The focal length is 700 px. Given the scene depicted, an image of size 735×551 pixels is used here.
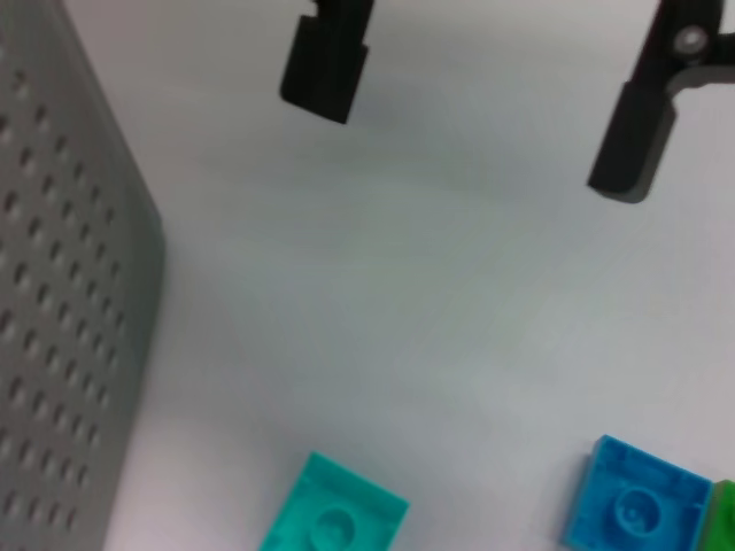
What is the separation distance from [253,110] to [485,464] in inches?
5.96

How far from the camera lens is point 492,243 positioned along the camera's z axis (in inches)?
9.36

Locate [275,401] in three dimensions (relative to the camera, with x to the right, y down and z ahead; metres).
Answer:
(-0.026, 0.038, 0.217)

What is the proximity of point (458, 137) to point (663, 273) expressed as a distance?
0.277ft

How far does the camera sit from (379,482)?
0.679 ft

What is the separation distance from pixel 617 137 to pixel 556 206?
0.339 feet

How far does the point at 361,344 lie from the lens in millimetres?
224

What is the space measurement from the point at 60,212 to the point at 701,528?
0.183 meters

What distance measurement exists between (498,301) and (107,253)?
0.122 m

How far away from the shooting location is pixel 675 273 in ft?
0.760

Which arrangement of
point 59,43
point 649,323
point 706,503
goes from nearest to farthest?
point 59,43 → point 706,503 → point 649,323

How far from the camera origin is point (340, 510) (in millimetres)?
194

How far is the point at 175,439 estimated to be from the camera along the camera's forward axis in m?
0.213

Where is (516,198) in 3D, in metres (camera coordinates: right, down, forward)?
(0.055, -0.029, 0.245)

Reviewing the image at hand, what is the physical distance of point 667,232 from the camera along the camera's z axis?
23.8 cm

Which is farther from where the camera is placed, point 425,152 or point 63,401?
point 425,152

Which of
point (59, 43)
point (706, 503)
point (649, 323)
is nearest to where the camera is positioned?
point (59, 43)

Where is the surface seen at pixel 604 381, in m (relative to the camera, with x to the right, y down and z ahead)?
(0.075, 0.031, 0.217)

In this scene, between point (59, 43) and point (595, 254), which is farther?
point (595, 254)

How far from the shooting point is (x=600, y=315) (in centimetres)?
22.6

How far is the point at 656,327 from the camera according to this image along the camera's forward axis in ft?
0.736

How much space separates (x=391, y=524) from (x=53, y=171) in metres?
0.124

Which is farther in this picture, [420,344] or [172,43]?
[172,43]
